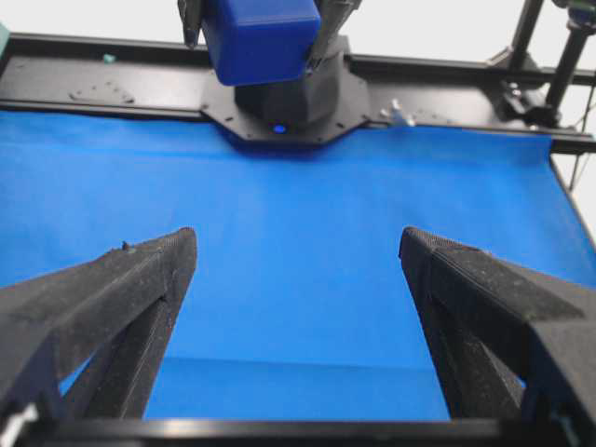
- the point at column 66, row 345 depth: 94 mm
- the point at column 213, row 193 depth: 606 mm
- the point at column 548, row 406 depth: 86 mm
- the point at column 57, row 203 depth: 583 mm
- the point at column 514, row 55 depth: 800 mm
